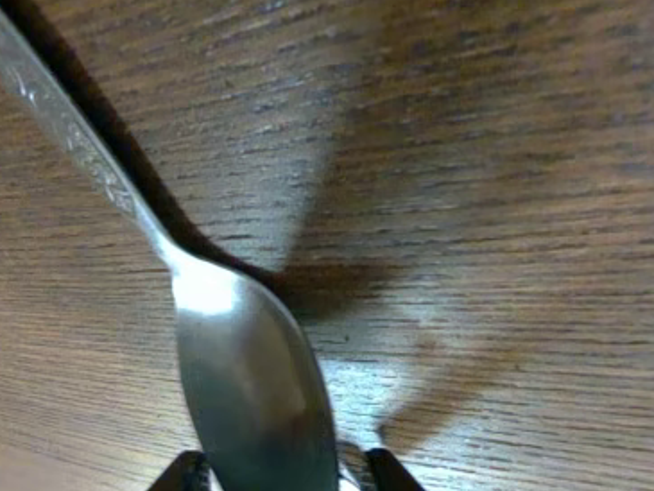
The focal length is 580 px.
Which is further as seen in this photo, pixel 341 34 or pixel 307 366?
pixel 307 366

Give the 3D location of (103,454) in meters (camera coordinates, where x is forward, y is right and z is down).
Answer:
(0.161, -0.064, 0.060)

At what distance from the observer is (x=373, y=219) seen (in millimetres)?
63

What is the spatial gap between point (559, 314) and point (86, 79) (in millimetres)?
58

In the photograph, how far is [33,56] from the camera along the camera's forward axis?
0.07m

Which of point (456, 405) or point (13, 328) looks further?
point (13, 328)

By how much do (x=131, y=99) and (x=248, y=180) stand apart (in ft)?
0.05

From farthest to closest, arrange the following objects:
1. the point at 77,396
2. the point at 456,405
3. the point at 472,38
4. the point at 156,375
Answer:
the point at 77,396
the point at 156,375
the point at 456,405
the point at 472,38

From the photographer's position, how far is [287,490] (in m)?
0.10

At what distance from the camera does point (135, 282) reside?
0.296ft

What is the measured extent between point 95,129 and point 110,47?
13mm

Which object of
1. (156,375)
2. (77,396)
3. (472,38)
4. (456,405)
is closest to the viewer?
(472,38)

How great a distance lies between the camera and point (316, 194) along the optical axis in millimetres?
64

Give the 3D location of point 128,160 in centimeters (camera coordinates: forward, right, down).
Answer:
(7.2, -2.5, -1.1)

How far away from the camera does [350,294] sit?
0.07 meters

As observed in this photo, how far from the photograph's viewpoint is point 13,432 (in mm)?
186

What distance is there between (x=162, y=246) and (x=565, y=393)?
5.5 centimetres

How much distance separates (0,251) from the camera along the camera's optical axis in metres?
0.10

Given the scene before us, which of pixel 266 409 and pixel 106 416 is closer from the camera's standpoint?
pixel 266 409

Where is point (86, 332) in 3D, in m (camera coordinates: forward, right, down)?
(0.111, -0.047, 0.017)

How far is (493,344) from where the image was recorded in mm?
69

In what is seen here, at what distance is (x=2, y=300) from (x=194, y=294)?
59mm
